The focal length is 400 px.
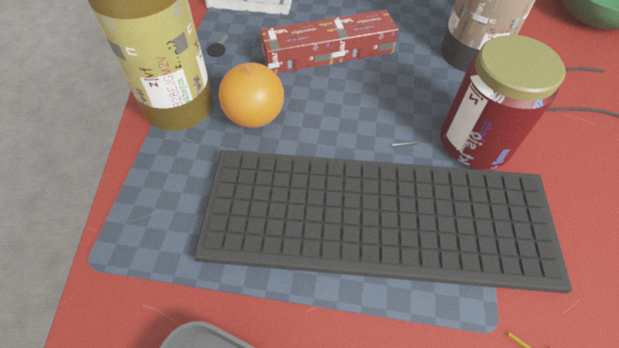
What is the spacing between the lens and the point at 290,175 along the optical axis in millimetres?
438

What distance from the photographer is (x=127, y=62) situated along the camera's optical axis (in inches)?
15.89

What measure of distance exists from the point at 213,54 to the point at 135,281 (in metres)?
0.320

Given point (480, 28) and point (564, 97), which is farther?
point (564, 97)

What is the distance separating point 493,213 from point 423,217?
73 millimetres

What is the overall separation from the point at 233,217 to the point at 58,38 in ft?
6.640

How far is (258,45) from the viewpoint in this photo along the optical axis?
1.890 feet

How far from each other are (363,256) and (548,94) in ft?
0.743

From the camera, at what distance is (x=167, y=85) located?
1.407 ft

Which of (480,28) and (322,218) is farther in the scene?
(480,28)

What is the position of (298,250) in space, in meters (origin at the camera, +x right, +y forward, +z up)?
(-0.010, 0.387, -0.073)

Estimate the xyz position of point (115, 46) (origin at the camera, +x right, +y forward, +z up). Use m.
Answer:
(-0.188, 0.391, 0.124)

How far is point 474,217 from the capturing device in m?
0.410

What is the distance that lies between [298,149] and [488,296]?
0.826 ft

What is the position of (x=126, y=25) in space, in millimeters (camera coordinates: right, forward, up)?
(-165, 363, 134)

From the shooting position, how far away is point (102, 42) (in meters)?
1.922

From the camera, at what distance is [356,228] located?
40.1cm

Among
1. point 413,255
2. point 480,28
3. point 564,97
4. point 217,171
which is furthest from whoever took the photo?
point 564,97

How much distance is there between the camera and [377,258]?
1.259ft

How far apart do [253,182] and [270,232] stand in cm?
6.3

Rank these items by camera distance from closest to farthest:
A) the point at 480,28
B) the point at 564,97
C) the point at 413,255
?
the point at 413,255 → the point at 480,28 → the point at 564,97

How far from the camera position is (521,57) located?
38.1 cm
